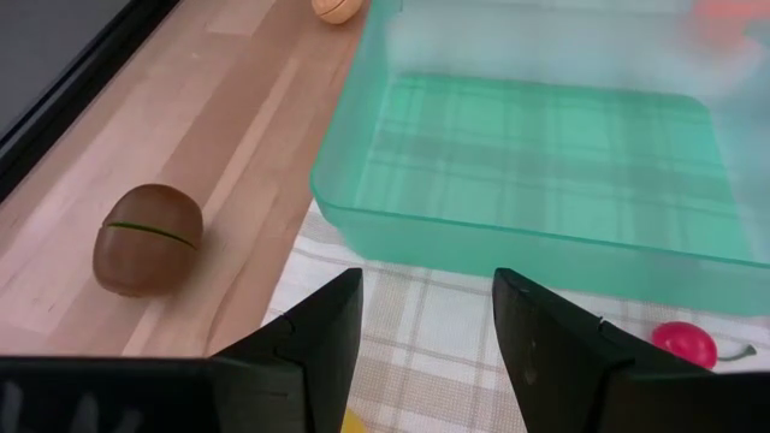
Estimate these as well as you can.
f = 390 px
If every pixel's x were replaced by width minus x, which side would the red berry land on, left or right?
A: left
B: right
A
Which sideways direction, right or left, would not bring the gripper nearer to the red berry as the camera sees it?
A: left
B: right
A
